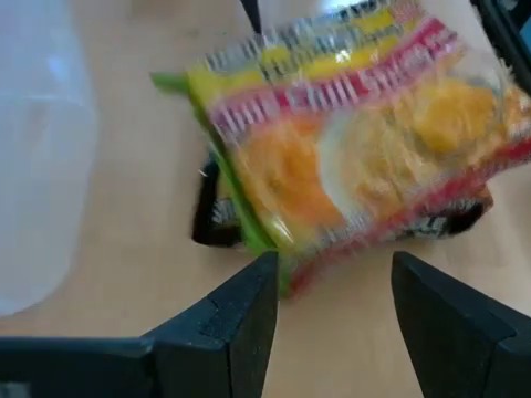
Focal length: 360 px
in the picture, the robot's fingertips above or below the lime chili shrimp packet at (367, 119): below
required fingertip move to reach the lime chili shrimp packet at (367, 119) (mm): right 14 / up 39 / forward 37
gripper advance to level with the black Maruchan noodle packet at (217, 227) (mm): 43
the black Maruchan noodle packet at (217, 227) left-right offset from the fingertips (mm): left 46
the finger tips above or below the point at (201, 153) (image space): below
